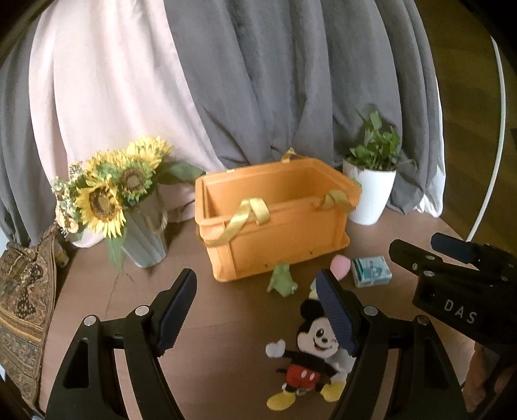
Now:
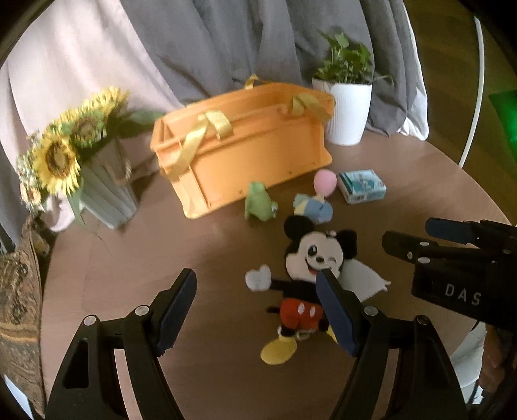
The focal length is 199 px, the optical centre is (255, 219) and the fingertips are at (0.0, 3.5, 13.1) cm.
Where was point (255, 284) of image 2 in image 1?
[272, 353]
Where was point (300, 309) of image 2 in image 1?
[303, 374]
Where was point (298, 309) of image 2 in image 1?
[301, 374]
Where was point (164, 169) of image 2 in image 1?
[204, 240]
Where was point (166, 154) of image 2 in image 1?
[209, 228]
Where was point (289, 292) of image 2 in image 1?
[296, 360]
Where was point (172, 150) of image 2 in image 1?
[214, 226]
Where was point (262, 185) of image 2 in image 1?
[287, 266]
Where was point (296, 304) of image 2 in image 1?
[300, 370]
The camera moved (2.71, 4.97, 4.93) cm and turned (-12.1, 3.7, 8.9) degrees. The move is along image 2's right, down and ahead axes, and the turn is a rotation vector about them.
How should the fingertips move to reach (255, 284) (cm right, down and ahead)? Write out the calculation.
Match in image 1: (272, 353)
Lens distortion: too large to triangulate
Estimated depth ≈ 17.3 cm
Right of the camera ≈ 0.0 cm
Down from the camera ≈ 5.9 cm
From the fingertips = (right, down, depth) - fingertips = (0.0, 5.9, 17.3) - (0.0, 3.5, 13.1) = (0.0, 2.4, 4.2) cm
Between the fingers? no
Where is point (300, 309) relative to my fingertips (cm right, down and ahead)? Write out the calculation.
Match in image 1: (303, 374)
Lens distortion: too large to triangulate
Estimated depth ≈ 16.2 cm
Right of the camera ≈ 4.0 cm
Down from the camera ≈ 8.0 cm
From the fingertips = (right, down, depth) - fingertips = (4.0, 8.0, 16.2) - (0.0, 3.5, 13.1) = (4.0, 4.5, 3.1) cm
Between the fingers? no
